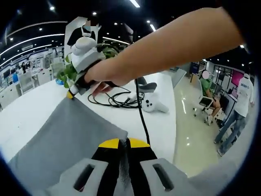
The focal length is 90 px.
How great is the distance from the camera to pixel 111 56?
0.524m

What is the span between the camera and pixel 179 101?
2362mm

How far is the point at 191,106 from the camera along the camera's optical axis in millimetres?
2150

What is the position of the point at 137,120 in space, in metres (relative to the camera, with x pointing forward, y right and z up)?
(0.333, 0.036, -0.085)

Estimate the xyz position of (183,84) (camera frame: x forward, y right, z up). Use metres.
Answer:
(3.952, 2.960, 0.771)

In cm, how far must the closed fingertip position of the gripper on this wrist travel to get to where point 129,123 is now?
19.5

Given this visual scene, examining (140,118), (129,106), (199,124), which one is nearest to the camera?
(140,118)

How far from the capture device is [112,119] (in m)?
0.323

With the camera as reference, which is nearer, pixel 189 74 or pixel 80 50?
pixel 80 50

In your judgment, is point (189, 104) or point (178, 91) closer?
point (189, 104)

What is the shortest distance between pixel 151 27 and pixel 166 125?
494.7 cm

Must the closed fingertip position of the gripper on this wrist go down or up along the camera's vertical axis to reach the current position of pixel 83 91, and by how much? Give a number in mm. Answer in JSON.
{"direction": "up", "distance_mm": 72}

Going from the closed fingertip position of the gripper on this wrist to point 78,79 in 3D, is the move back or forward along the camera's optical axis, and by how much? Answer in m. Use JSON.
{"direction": "forward", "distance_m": 0.066}

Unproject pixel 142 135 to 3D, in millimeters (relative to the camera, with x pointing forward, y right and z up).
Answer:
(269, 48, -123)

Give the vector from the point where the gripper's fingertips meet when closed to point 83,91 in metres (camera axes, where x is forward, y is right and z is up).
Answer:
(0.094, -0.122, 0.071)

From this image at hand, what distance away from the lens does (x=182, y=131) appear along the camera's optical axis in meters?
1.334

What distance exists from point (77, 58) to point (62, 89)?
1.659 ft

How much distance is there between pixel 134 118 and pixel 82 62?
0.274 meters

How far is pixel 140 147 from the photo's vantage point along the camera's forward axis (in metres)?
0.085

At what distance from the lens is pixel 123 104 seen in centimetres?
40.9

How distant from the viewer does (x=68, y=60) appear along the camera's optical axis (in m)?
0.420

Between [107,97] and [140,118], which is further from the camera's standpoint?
[107,97]

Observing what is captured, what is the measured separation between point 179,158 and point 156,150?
1176mm

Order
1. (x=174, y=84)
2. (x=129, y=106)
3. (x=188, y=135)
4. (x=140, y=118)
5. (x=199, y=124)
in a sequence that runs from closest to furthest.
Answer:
(x=140, y=118) → (x=129, y=106) → (x=174, y=84) → (x=188, y=135) → (x=199, y=124)

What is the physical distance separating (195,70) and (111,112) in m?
6.737

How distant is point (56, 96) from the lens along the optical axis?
41.5 centimetres

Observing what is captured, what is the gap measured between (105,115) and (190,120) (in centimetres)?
203.7
